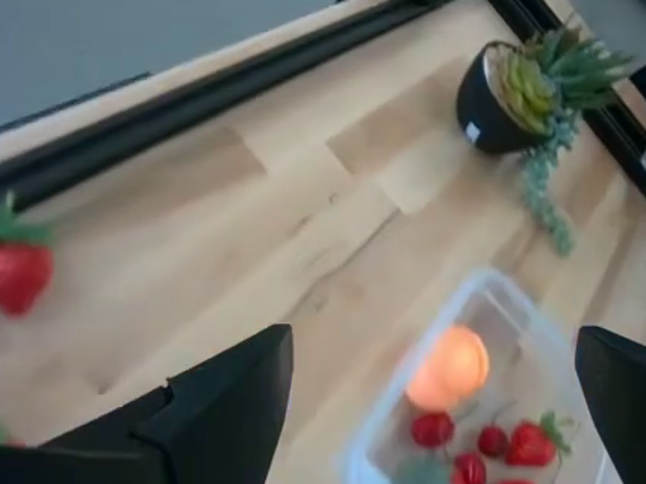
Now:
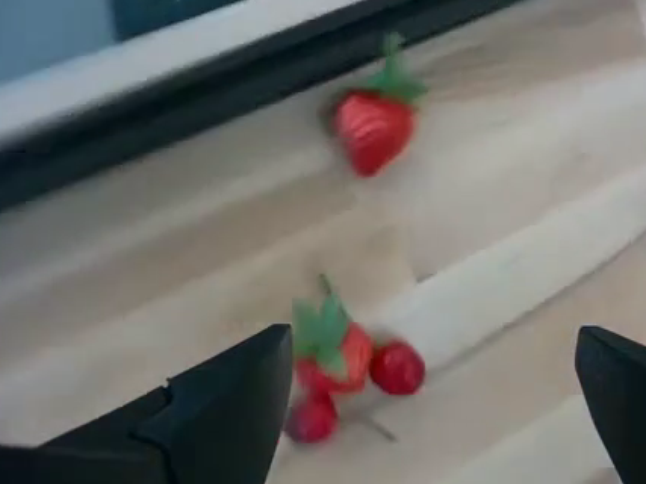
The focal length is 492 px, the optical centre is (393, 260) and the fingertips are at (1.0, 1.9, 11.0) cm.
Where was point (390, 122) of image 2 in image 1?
[17, 261]
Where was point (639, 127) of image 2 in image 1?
[272, 222]
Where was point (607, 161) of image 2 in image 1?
[254, 251]
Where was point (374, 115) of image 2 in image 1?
out of view
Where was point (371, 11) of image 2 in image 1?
out of view
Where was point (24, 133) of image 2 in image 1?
out of view
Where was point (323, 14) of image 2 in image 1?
out of view
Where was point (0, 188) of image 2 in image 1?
out of view
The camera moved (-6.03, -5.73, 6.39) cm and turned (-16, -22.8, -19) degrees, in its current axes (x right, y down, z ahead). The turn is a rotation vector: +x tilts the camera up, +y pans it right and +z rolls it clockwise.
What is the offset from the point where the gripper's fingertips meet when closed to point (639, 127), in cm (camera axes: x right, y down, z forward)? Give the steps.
Match in image 1: (272, 222)
Lens distortion: small
With the camera's turn undone = (272, 222) rotated by (16, 22.8, 19) degrees = (511, 72)
Parallax in x = 511 − 639 = -128 px
Pixels from centre = 511 − 393 = 118 px
Depth = (focal length × move right − pixels from centre × move ahead) / parallax = (492 × (-6.03) − 118 × 6.39) / (-128) = (-2966.76 − 754.02) / (-128) = -3720.78 / (-128) = 29.1 cm
Right of the camera ≈ 14.7 cm
Down from the camera ≈ -7.9 cm
Offset = (right, down, depth) − fingertips = (14.7, -7.9, 29.1) − (1.0, 1.9, 11.0) = (13.7, -9.8, 18.1) cm
Between the fingers? no
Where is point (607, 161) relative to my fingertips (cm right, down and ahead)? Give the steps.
Match in image 1: (254, 251)
Lens distortion: small
With the camera's turn undone = (254, 251) rotated by (16, 22.8, 19) degrees = (484, 98)
Parallax in x = 484 − 607 = -123 px
Pixels from centre = 484 − 393 = 91 px
Depth = (focal length × move right − pixels from centre × move ahead) / parallax = (492 × (-6.03) − 91 × 6.39) / (-123) = (-2966.76 − 581.49) / (-123) = -3548.25 / (-123) = 28.8 cm
Right of the camera ≈ 12.7 cm
Down from the camera ≈ -5.9 cm
Offset = (right, down, depth) − fingertips = (12.7, -5.9, 28.8) − (1.0, 1.9, 11.0) = (11.7, -7.8, 17.8) cm
Between the fingers? no
